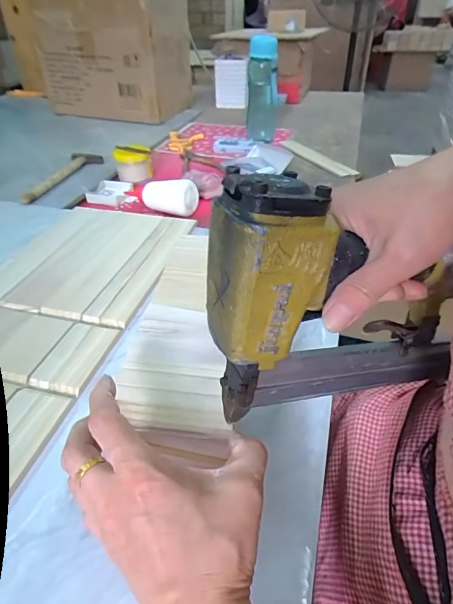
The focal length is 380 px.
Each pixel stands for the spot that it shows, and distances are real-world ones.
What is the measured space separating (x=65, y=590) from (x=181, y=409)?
13.6cm

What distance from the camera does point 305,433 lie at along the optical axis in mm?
339

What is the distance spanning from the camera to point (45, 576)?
0.261 metres

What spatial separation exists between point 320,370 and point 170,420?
116 mm

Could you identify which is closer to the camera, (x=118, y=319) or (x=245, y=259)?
(x=245, y=259)

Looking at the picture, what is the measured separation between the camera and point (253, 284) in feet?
0.642

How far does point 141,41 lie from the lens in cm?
100.7

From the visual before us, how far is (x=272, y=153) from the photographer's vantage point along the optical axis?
2.985 feet

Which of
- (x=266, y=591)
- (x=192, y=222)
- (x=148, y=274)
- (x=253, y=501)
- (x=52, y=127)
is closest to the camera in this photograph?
(x=253, y=501)

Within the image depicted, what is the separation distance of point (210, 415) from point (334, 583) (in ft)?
0.567

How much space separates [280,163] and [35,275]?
58.1 cm

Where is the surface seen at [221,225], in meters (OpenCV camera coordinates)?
(-0.003, -0.040, 0.203)

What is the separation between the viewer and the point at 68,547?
10.85 inches

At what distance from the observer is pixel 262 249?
18.7 centimetres

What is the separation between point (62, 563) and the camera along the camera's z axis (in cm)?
26.7

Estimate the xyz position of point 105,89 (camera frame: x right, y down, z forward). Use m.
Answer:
(-0.359, -0.630, 1.141)

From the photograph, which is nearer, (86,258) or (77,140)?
(86,258)

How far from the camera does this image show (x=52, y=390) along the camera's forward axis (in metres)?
0.378

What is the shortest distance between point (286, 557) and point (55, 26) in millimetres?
1333

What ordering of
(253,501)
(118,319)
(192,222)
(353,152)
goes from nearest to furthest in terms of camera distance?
1. (253,501)
2. (118,319)
3. (192,222)
4. (353,152)

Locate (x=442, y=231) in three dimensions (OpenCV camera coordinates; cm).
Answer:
(11.9, -3.9, 21.3)

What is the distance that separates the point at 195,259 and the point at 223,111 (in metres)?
1.130

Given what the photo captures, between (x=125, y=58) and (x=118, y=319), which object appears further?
(x=125, y=58)
